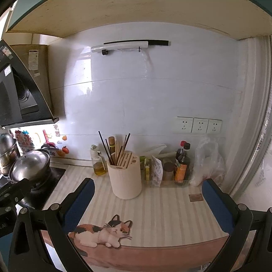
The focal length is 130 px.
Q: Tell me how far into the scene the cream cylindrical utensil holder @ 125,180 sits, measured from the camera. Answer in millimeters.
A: The camera is 526 millimeters from the cream cylindrical utensil holder @ 125,180.
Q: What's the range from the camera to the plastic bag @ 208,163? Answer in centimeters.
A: About 59.0 centimeters from the camera.
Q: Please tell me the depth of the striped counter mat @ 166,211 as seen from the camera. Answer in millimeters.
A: Looks like 532 millimeters.
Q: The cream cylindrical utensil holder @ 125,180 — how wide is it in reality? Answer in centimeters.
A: It's about 14.1 centimeters across.
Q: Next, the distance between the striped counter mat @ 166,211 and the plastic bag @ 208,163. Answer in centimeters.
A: The distance is about 31.3 centimeters.
